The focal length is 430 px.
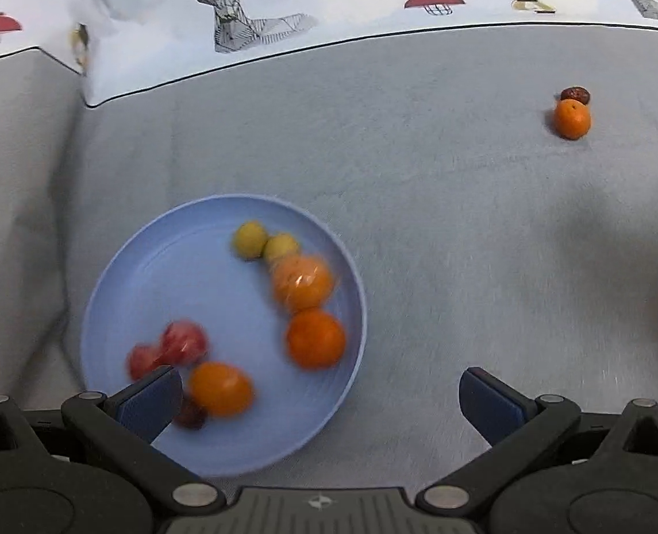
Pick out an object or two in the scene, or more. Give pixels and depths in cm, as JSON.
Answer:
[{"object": "dark red fruit", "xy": [191, 415], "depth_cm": 24.8}, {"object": "grey bedspread", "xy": [451, 205], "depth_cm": 32.0}, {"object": "small orange", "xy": [570, 119], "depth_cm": 32.4}, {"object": "blue plate", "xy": [147, 286], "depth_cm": 30.1}]

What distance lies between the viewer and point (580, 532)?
0.045m

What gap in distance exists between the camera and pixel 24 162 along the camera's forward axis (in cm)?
26.9

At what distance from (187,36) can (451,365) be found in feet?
1.591

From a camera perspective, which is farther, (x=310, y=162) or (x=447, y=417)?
(x=310, y=162)

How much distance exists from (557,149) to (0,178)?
0.462 metres

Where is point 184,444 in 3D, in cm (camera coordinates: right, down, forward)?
(-9.3, 11.4, 24.7)

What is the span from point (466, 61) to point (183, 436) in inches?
17.06

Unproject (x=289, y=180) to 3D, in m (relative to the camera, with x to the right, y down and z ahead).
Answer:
(-0.032, -0.072, 0.349)

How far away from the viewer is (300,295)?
263 millimetres

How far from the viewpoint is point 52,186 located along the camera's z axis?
1.017 feet

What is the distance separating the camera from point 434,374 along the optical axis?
0.261 m

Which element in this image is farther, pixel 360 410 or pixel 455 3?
pixel 455 3

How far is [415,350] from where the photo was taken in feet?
0.887

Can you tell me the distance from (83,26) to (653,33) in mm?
769

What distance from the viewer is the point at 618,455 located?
62mm

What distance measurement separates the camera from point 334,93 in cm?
39.5

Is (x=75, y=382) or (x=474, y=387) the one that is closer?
(x=474, y=387)
